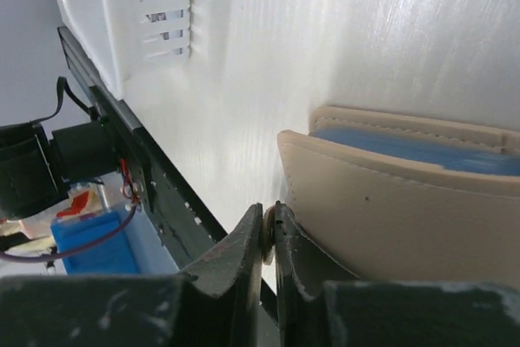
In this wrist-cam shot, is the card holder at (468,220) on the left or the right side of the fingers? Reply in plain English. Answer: With respect to the fingers, the card holder at (468,220) is located on the right.
